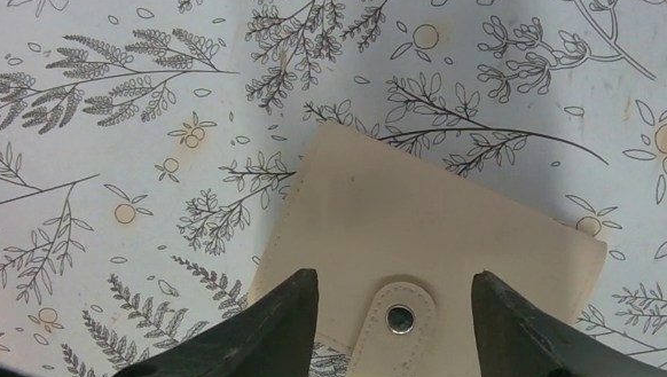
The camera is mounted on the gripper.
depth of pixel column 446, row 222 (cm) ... 16.0
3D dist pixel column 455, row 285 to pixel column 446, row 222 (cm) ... 2.1
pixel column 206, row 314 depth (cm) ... 20.1
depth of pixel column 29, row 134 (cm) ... 21.5
